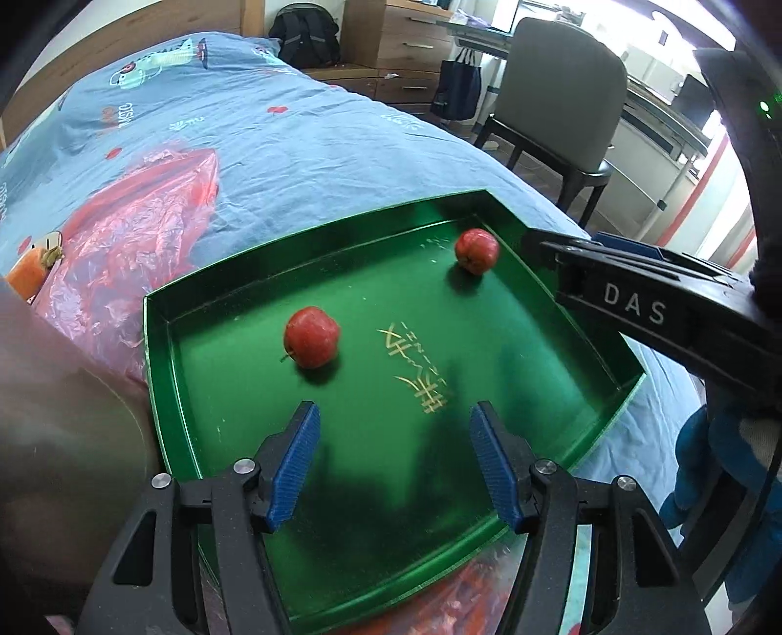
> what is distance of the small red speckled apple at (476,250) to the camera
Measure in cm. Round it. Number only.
21
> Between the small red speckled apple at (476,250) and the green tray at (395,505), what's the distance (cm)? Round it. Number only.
18
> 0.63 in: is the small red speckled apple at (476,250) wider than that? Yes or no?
yes
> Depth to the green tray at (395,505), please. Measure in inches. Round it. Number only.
6
